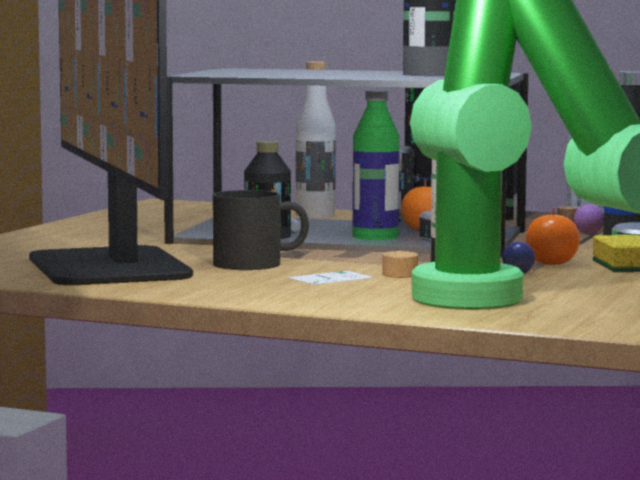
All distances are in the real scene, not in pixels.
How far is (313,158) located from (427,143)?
0.680 metres

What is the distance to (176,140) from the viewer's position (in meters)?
5.109

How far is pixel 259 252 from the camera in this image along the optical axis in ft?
6.894

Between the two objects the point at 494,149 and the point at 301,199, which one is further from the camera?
the point at 301,199

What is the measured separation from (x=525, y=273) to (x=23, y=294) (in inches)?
23.71

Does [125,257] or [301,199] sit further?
[301,199]

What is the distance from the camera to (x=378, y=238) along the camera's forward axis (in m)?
2.292

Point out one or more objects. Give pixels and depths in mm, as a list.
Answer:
- cylinder (399,264): 2049 mm
- card (330,277): 2048 mm

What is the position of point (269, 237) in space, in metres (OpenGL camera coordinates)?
(-0.062, 0.003, -2.107)

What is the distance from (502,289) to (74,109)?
2.294ft

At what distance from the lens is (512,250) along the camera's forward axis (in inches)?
81.10

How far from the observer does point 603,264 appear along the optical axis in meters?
2.135

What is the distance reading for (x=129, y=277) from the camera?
200.9 cm

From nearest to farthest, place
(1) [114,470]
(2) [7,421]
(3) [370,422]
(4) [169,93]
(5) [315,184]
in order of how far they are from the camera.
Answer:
(4) [169,93] < (5) [315,184] < (2) [7,421] < (1) [114,470] < (3) [370,422]

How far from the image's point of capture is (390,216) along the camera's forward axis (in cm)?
229.4

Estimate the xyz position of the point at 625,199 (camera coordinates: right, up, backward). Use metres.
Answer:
(0.321, 0.043, -1.801)

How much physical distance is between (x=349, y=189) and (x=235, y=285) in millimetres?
3165

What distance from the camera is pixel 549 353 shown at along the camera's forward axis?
5.655 feet
